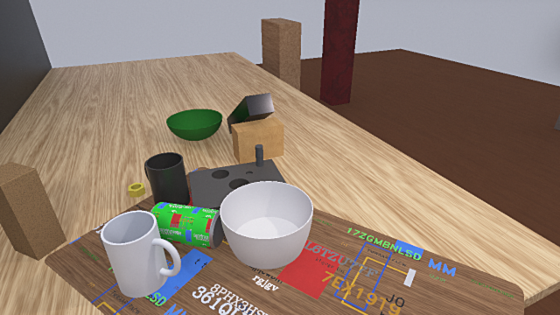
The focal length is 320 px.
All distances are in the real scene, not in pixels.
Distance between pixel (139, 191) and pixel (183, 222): 219 millimeters
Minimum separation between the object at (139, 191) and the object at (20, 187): 146 millimeters
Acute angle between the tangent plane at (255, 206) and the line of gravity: 13 deg
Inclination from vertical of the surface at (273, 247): 5 deg
